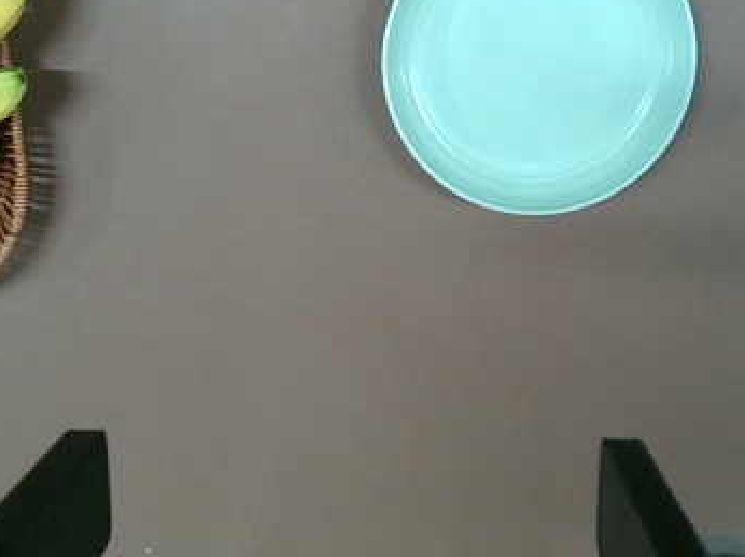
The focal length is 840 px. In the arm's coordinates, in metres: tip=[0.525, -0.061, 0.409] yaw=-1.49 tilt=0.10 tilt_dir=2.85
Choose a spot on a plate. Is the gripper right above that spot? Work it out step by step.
Plate: at (541, 37)
Where the gripper would land: (414, 156)
Offset right in the image ≈ 0.083 m
Offset up in the image ≈ 0.075 m
Image right, in the arm's axes = (cos(yaw), sin(yaw)) = (cos(-1.49), sin(-1.49)) = (0.081, -0.997)
Image up, in the arm's axes = (-sin(yaw), cos(yaw)) = (0.997, 0.081)
Move = offset right * image right + offset up * image up = 0.083 * (0.081, -0.997) + 0.075 * (0.997, 0.081) = (0.081, -0.077) m
New position = tip + move = (0.525, -0.061) + (0.081, -0.077) = (0.606, -0.138) m
Distance to move = sqrt(0.081^2 + (-0.077)^2) = 0.112 m
Lined up (within 0.02 m)? 0.112 >= 0.02, so no
